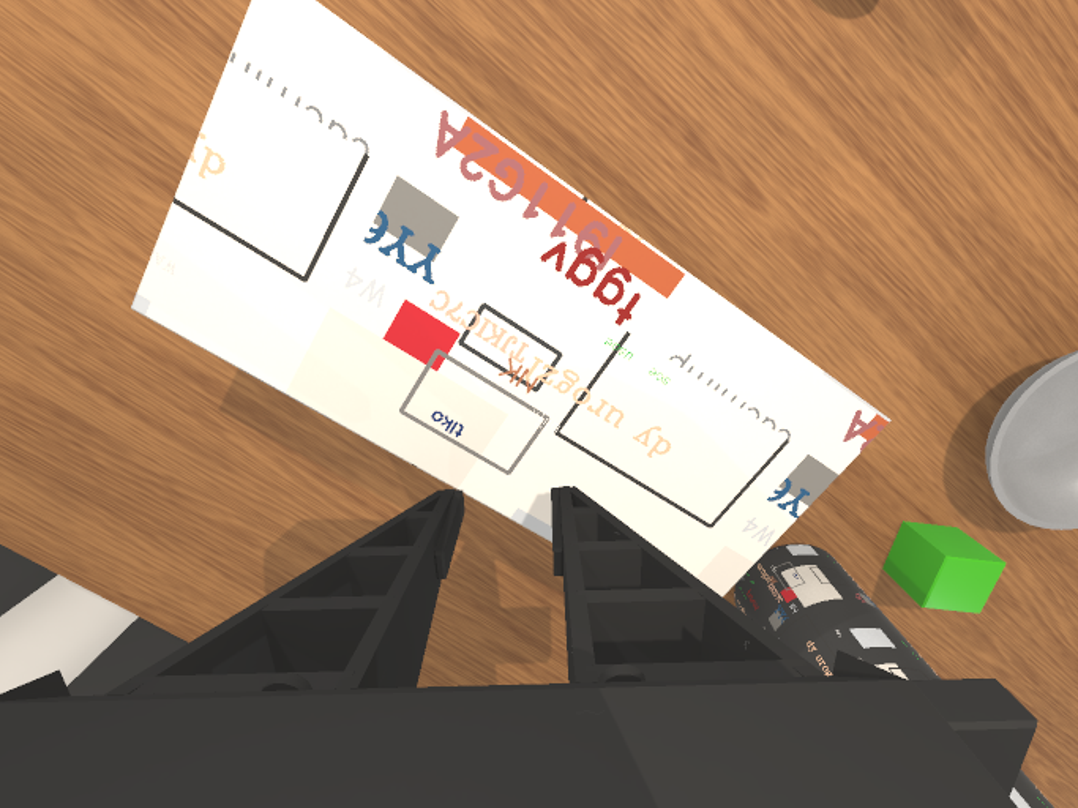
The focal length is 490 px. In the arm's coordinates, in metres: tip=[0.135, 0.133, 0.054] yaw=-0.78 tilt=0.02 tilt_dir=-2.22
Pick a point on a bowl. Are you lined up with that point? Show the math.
Bowl: pixel (1059, 442)
Going straight down, the gripper lands at: (510, 481)
Gap right in the picture ≈ 0.236 m
Gap up in the picture ≈ -0.034 m (measured in the arm's xy plane; from this camera angle, the point appears above the landing spot)
Picture right, in the arm's axes = (cos(yaw), sin(yaw)) = (cos(-0.78), sin(-0.78)) = (0.711, -0.703)
Picture up, in the arm's axes = (-sin(yaw), cos(yaw)) = (0.703, 0.711)
Move = gap right × picture right + gap up × picture up = 0.236 × (0.711, -0.703) + (-0.034) × (0.703, 0.711) = (0.144, -0.190) m
New position = tip + move = (0.135, 0.133) + (0.144, -0.190) = (0.279, -0.057) m
Length of the move = √(0.144² + (-0.190)²) = 0.238 m
Lined up (within 0.02 m)? 0.238 ≥ 0.02, so no
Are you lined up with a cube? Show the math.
Cube: pixel (943, 567)
Going straight down, the gripper lands at: (510, 481)
Gap right in the picture ≈ 0.177 m
Gap up in the picture ≈ -0.079 m
Picture right, in the arm's axes = (cos(yaw), sin(yaw)) = (cos(-0.78), sin(-0.78)) = (0.711, -0.703)
Picture up, in the arm's axes = (-sin(yaw), cos(yaw)) = (0.703, 0.711)
Move = gap right × picture right + gap up × picture up = 0.177 × (0.711, -0.703) + (-0.079) × (0.703, 0.711) = (0.070, -0.181) m
New position = tip + move = (0.135, 0.133) + (0.070, -0.181) = (0.205, -0.048) m
Length of the move = √(0.070² + (-0.181)²) = 0.194 m
Lined up (within 0.02 m)? 0.194 ≥ 0.02, so no
